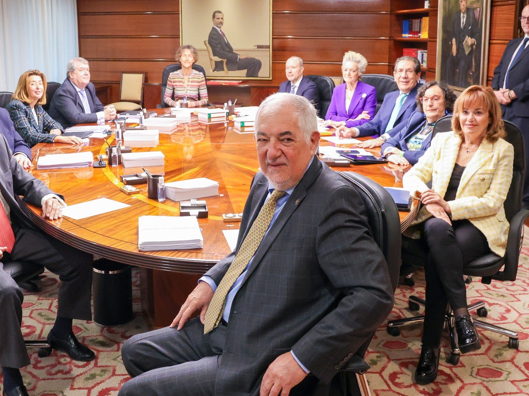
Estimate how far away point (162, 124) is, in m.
4.855
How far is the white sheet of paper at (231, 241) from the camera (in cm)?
222.5
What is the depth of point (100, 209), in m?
2.635
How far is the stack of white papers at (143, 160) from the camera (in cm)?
345.9
